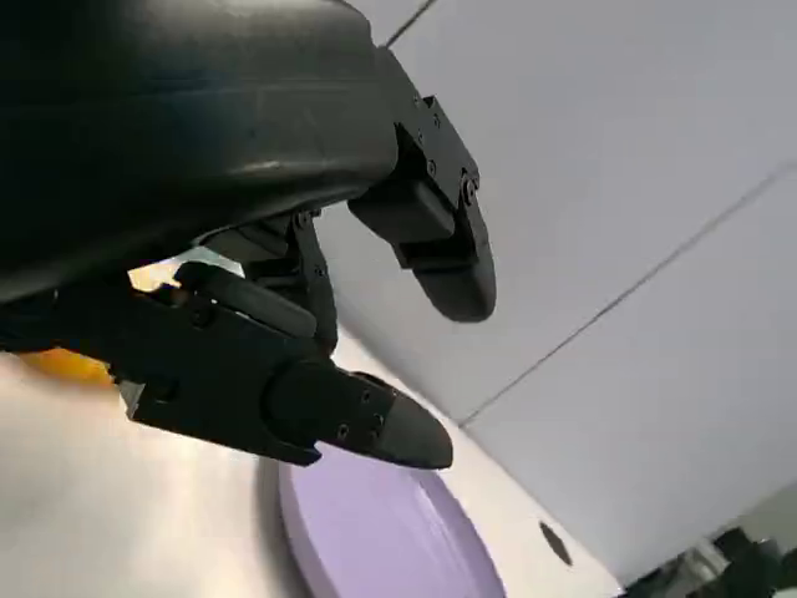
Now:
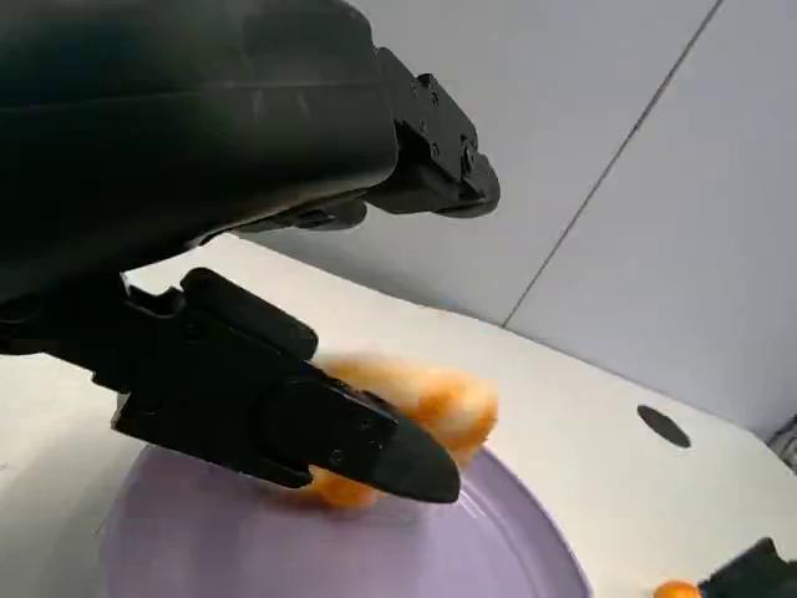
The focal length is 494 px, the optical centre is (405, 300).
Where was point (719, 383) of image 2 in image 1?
[601, 525]
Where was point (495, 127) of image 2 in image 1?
[509, 285]
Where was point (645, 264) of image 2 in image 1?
[577, 417]
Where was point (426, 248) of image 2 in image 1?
[428, 348]
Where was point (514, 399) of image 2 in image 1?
[463, 482]
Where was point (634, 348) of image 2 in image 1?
[550, 477]
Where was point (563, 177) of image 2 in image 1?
[542, 335]
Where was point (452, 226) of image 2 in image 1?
[454, 340]
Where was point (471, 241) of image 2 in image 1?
[463, 355]
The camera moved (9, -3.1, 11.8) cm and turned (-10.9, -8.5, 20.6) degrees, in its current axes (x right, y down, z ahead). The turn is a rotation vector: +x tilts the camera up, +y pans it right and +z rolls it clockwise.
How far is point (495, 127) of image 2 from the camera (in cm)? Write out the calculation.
In image 1: (509, 285)
Lens distortion: small
Corrected for the turn = (509, 285) rotated by (10.9, 8.5, -20.6) degrees = (561, 136)
Disparity in x = 561 - 495 = 66 px
Pixels from centre = 561 - 405 = 156 px
Depth = (focal length * move right - pixels from centre * move ahead) / disparity = (494 * 9 - 156 * 11.8) / 66 = (4446 - 1840.8) / 66 = 2605.2 / 66 = 39.5 cm
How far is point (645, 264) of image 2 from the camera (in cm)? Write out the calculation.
In image 1: (577, 417)
Lens distortion: small
Corrected for the turn = (577, 417) rotated by (10.9, 8.5, -20.6) degrees = (675, 243)
Disparity in x = 675 - 645 = 30 px
Pixels from centre = 675 - 405 = 270 px
Depth = (focal length * move right - pixels from centre * move ahead) / disparity = (494 * 9 - 270 * 11.8) / 30 = (4446 - 3186) / 30 = 1260 / 30 = 42.0 cm
